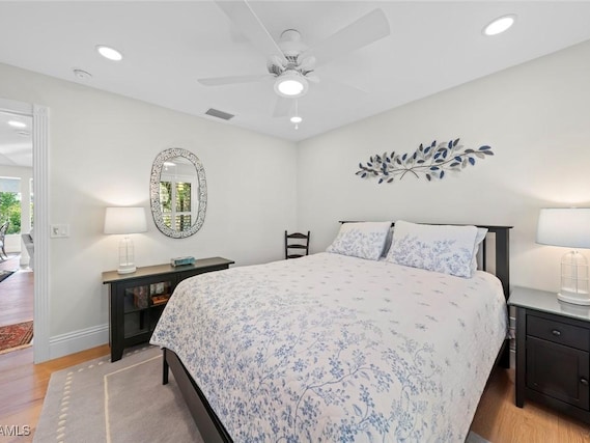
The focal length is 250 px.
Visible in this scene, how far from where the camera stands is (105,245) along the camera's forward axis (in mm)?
2592

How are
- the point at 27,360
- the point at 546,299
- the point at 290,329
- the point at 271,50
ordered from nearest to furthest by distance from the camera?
the point at 290,329
the point at 271,50
the point at 546,299
the point at 27,360

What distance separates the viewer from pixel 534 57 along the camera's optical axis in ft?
6.90

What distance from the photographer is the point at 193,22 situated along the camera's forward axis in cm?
166

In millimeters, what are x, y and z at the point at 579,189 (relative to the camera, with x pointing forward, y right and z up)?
(1954, 2169, 246)

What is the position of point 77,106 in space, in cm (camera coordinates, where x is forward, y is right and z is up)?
(240, -213, 113)

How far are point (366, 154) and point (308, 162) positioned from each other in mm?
1123

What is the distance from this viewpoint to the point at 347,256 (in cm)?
287

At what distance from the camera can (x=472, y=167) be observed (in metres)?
2.48

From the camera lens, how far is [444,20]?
1672 millimetres

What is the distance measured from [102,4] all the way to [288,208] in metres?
3.19

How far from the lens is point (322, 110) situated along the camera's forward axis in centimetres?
308

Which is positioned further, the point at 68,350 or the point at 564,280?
the point at 68,350

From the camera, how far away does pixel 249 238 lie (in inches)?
149

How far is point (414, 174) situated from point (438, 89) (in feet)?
2.88

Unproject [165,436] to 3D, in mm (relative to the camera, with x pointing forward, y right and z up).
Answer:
(1513, -794, -1313)

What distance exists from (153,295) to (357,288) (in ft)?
7.14

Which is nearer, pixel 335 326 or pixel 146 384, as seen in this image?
pixel 335 326

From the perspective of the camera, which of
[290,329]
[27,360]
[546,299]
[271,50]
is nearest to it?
[290,329]

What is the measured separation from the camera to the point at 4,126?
11.7ft

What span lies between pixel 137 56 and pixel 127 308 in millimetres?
2256

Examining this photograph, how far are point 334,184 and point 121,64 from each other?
278cm

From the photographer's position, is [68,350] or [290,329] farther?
[68,350]
